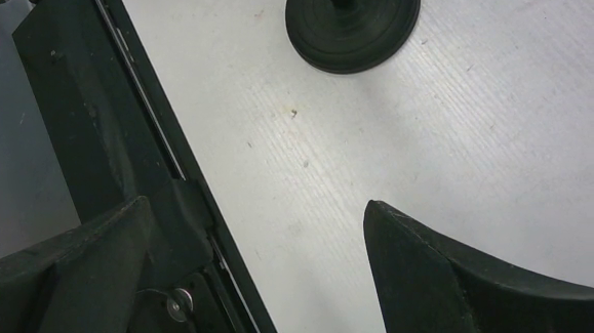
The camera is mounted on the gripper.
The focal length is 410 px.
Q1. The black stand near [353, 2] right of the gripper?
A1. Yes

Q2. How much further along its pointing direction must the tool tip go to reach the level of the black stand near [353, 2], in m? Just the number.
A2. 0.219

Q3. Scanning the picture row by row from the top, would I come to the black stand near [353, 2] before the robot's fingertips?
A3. Yes

